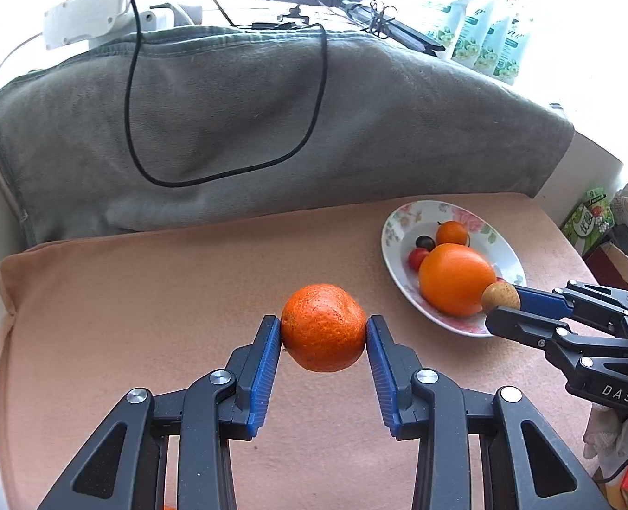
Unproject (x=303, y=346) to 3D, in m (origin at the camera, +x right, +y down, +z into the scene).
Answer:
(-0.004, 0.037, 0.111)

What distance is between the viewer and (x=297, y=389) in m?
0.200

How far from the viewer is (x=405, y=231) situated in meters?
0.302

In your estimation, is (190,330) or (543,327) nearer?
(543,327)

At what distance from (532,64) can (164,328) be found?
2.505 feet

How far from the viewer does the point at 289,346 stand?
0.381 feet

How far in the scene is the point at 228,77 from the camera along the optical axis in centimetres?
17.6

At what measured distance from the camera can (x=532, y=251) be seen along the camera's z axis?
34.1 cm

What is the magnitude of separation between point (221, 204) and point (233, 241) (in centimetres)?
4.1

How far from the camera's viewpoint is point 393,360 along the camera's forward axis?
0.087 meters

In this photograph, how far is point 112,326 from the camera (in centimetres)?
20.2

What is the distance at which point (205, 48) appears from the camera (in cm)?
15.2

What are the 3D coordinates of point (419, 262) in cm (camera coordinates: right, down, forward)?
(10.6, 0.8, 27.4)

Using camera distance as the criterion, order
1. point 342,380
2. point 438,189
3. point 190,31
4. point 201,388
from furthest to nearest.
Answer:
point 438,189 → point 342,380 → point 190,31 → point 201,388

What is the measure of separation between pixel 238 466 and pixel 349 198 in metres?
0.270

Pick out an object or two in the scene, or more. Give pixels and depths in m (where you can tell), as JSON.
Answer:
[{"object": "black cable", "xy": [127, 94]}, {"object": "bulky grey-green blanket", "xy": [246, 126], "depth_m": 0.216}, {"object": "peach-coloured cushion", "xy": [143, 312], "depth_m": 0.217}, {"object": "white power strip", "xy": [83, 16]}, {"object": "tangerine", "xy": [323, 327], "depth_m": 0.110}, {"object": "green carton", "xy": [591, 215]}]

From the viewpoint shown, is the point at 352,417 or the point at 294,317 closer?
the point at 294,317

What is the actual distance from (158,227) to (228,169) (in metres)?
0.096
